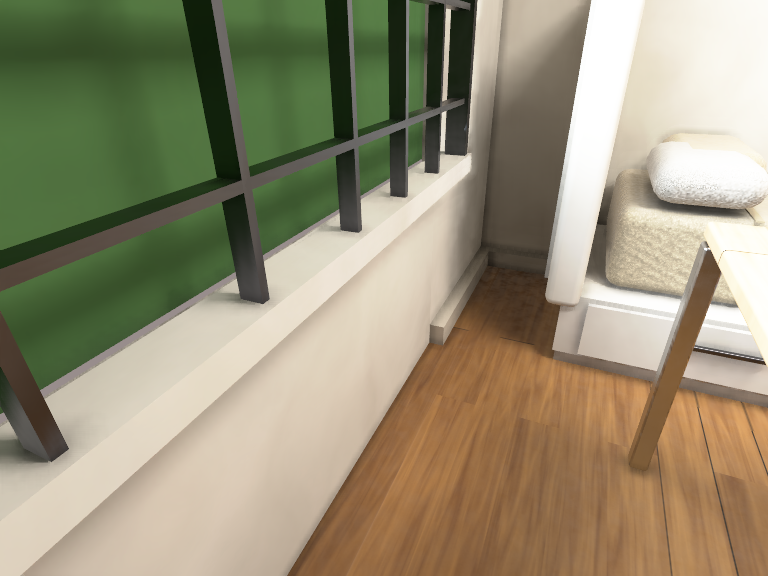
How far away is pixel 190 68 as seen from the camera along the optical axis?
24.36 inches

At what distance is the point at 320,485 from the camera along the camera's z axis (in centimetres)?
114.0

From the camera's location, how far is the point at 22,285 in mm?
475

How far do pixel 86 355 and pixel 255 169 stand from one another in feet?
1.040

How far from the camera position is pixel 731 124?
1863 mm

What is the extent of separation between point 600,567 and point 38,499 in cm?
116.7

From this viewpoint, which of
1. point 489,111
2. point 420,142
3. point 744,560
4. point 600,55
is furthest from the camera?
point 489,111

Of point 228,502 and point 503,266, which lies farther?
point 503,266

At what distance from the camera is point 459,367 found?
173.3cm

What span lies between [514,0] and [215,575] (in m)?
2.326

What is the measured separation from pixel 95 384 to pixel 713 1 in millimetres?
2352

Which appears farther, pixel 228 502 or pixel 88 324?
pixel 228 502

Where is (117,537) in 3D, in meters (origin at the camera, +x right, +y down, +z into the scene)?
(-0.351, 0.329, 0.586)

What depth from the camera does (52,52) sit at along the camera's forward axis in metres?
0.462

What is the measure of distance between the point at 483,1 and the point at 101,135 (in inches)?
65.65

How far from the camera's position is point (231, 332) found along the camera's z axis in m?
0.573

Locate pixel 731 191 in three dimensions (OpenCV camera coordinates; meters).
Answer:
(1.071, -0.297, 1.372)

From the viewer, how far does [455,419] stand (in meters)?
1.492

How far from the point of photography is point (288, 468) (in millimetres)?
972

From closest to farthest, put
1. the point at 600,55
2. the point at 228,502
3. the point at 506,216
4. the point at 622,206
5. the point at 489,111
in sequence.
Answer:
the point at 228,502, the point at 600,55, the point at 622,206, the point at 489,111, the point at 506,216

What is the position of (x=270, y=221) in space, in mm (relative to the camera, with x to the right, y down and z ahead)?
(-214, -126, 841)

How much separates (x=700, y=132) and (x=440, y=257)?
126.4 cm

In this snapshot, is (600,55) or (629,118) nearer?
(600,55)
